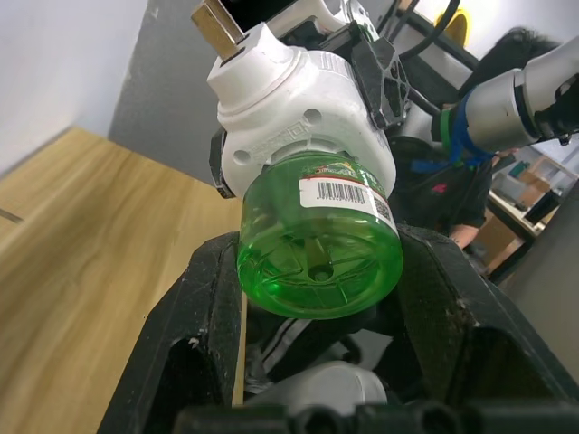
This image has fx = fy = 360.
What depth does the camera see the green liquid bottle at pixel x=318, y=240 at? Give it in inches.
3.5

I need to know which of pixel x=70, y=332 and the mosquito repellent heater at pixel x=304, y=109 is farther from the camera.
pixel x=70, y=332

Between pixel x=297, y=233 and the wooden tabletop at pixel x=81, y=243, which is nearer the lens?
pixel x=297, y=233

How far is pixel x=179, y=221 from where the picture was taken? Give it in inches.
19.8

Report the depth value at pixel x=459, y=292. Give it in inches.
2.6

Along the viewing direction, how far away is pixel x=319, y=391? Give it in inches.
14.1

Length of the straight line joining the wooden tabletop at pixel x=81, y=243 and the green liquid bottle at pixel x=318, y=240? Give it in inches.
14.8

